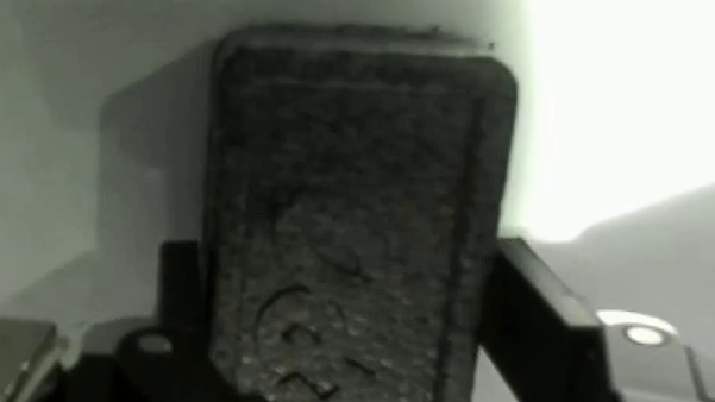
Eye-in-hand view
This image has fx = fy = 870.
**Question:** Compute the depth of the surface at x=581, y=231 in camera coordinates. Tell me briefly.
**Answer:** 18.2 centimetres or so.

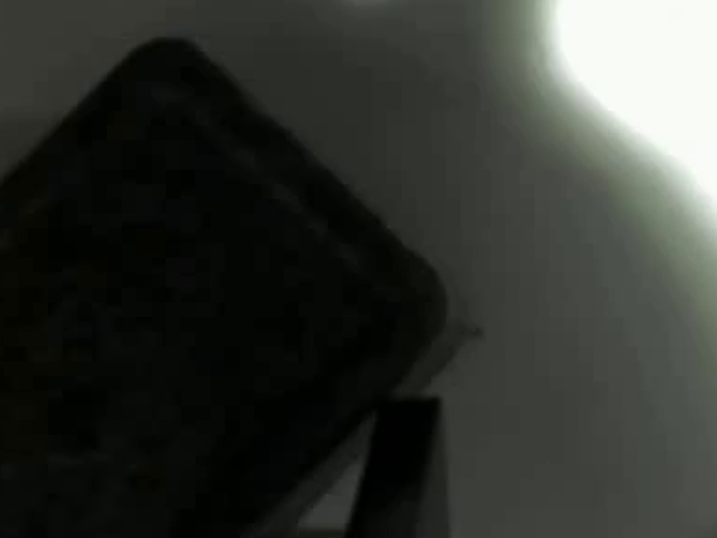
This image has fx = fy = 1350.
**Question:** Compute the depth of the surface at x=583, y=319 in camera coordinates. Tell me briefly.
**Answer:** 17.9 centimetres or so.

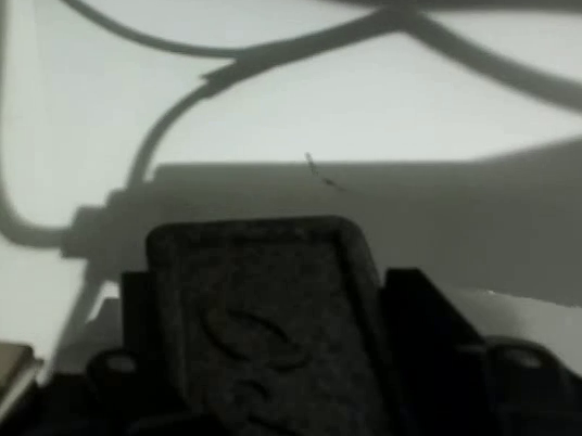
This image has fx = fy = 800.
**Question:** Compute the depth of the surface at x=225, y=17 in camera coordinates. Tell me briefly.
**Answer:** 39.3 centimetres or so.

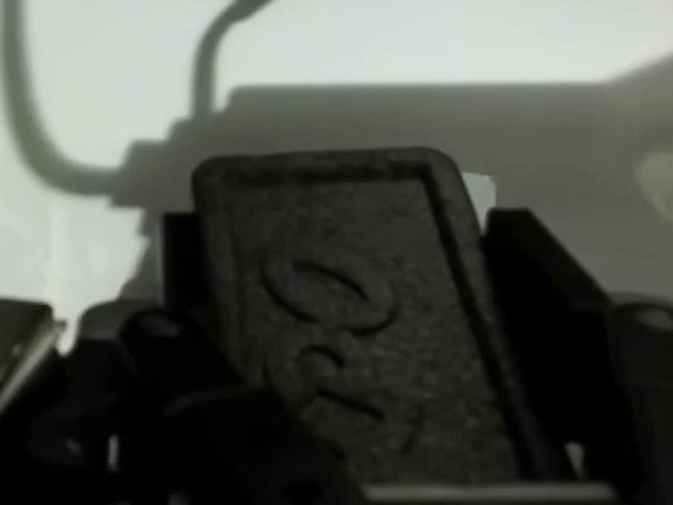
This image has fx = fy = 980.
**Question:** Compute the depth of the felt eraser at x=386, y=361 in camera coordinates. Tell me briefly.
**Answer:** 15.0 centimetres or so.

